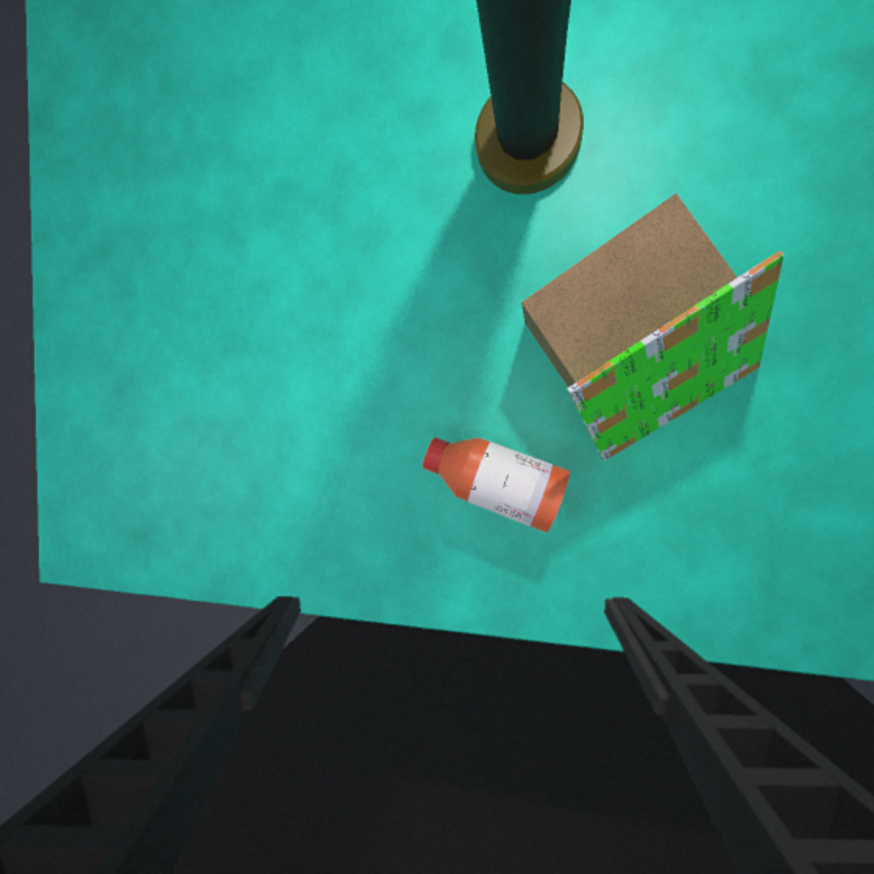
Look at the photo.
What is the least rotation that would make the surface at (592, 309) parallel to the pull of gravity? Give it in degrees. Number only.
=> 90
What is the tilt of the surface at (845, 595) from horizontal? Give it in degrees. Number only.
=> 0
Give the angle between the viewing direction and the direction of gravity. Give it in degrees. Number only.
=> 12
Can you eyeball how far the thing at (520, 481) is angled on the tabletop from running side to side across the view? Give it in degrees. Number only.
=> 20
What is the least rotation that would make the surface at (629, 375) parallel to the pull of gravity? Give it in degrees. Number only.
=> 29
